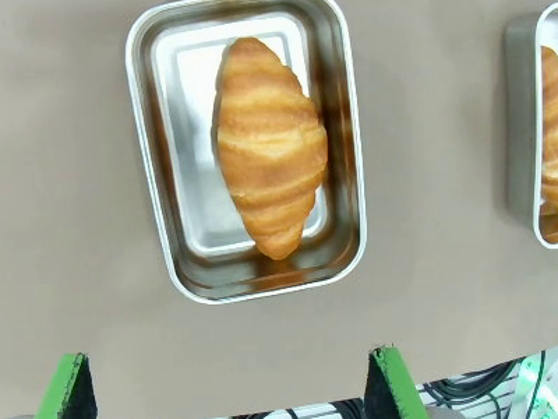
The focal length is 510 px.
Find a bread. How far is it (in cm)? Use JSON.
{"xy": [271, 133], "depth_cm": 29.2}
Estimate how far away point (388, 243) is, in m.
0.375
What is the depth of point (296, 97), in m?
0.296
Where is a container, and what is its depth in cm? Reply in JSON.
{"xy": [177, 41], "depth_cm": 31.5}
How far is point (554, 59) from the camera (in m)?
0.306
